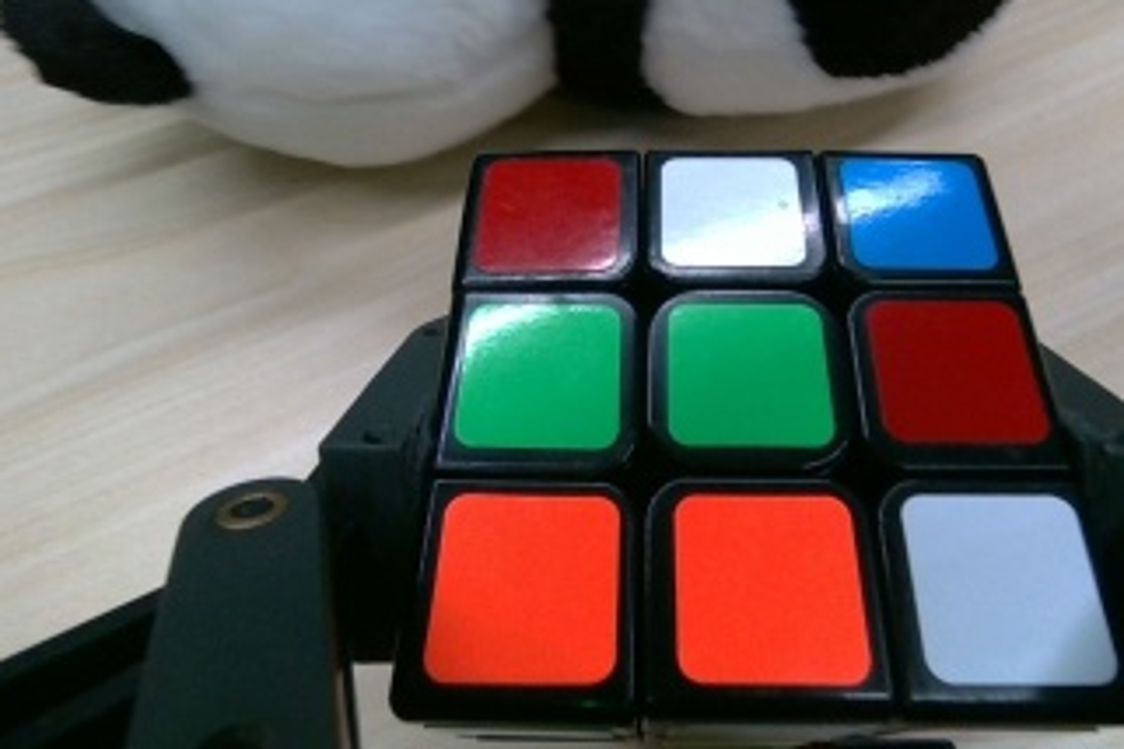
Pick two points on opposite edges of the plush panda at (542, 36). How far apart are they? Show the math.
Actual size ≈ 19.3 cm
Edge pixels: (8, 36), (971, 36)
Apparent size = 971 - 8 = 963 px
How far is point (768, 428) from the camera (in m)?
0.062
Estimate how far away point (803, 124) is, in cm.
20.4
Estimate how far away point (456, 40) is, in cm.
14.5
